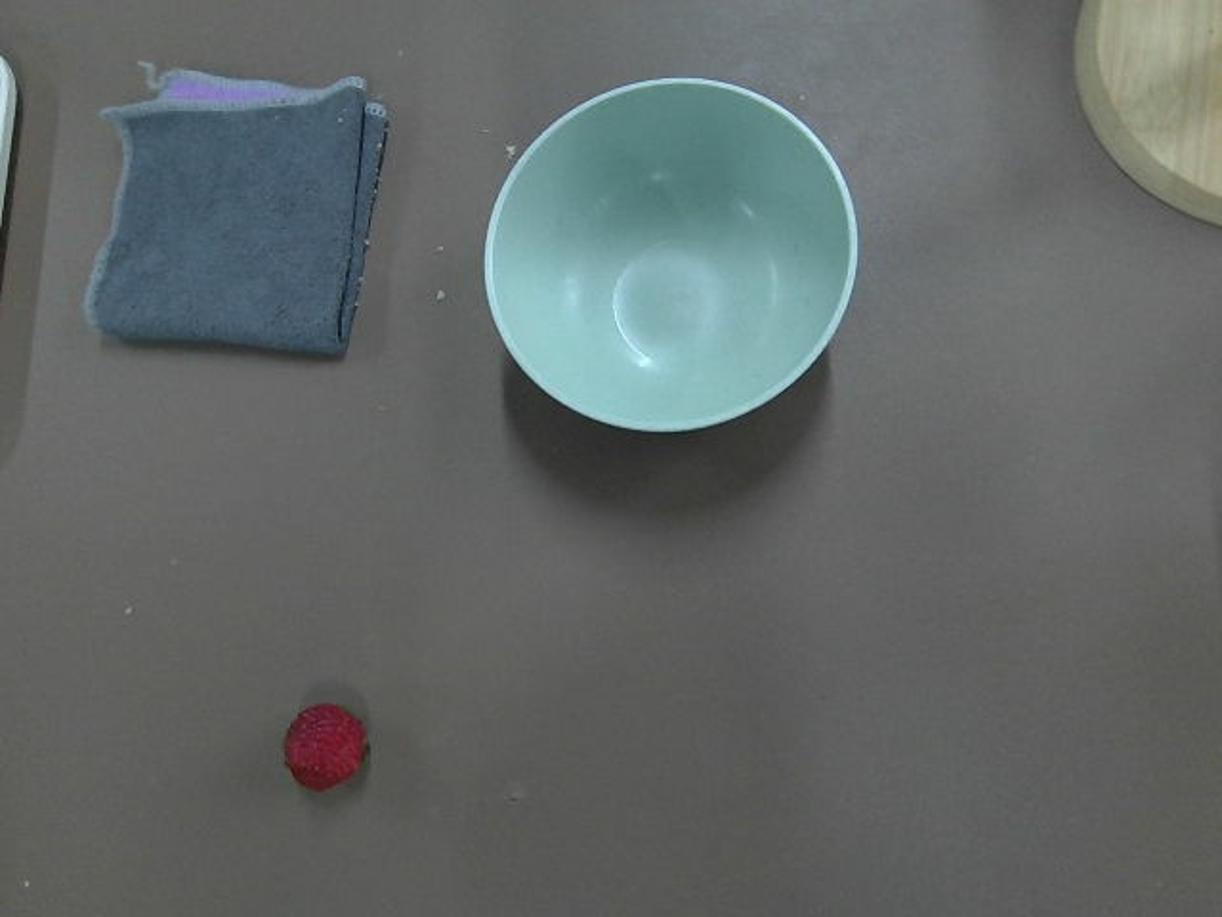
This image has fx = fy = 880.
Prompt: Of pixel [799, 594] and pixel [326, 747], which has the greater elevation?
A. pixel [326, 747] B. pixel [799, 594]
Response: A

